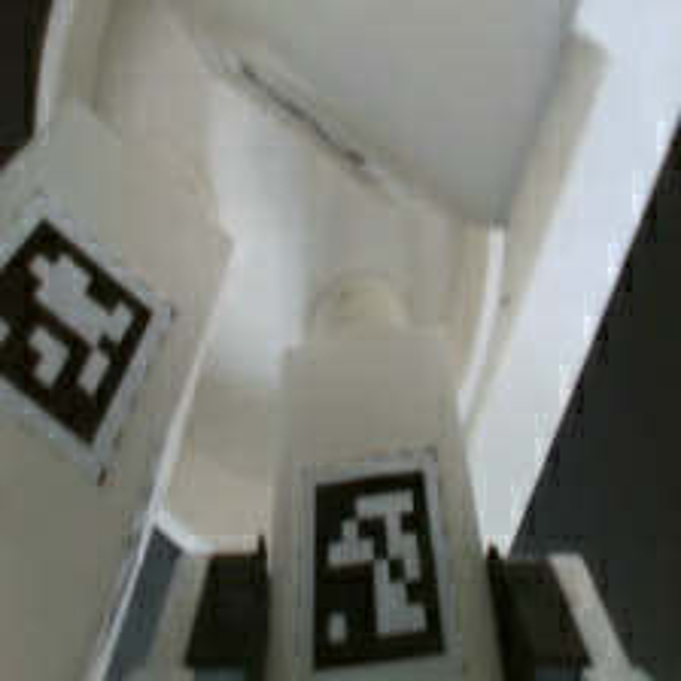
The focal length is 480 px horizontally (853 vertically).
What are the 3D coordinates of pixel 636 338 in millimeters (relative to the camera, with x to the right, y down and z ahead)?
(96, 1, 159)

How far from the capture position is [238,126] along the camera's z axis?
127 millimetres

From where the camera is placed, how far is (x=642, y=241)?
0.493 ft

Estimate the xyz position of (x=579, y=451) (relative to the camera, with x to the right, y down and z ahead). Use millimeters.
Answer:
(82, 23, 169)

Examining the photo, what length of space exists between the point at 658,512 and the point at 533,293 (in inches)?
3.98

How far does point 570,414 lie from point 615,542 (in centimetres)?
4.0

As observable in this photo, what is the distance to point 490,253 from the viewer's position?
4.98 inches

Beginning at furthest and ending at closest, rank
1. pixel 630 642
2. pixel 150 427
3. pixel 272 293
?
pixel 630 642 > pixel 272 293 > pixel 150 427

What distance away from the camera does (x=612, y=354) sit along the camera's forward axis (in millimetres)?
160

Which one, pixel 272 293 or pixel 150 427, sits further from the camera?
pixel 272 293

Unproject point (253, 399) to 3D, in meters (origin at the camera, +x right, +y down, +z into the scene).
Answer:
(-0.028, 0.011, 0.147)

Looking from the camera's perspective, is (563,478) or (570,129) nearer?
(570,129)

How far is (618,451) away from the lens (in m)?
0.170

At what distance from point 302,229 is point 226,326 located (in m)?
0.028

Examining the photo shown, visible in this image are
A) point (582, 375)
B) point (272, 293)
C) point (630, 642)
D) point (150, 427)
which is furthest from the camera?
point (630, 642)

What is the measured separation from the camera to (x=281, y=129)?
0.127 metres

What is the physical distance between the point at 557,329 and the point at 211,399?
98 millimetres

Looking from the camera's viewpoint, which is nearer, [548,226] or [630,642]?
[548,226]

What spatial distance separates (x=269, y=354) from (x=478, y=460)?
6.3cm

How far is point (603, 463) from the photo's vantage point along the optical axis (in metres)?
0.171

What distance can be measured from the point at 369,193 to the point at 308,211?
17mm

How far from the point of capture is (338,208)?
135mm

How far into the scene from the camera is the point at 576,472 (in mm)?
171
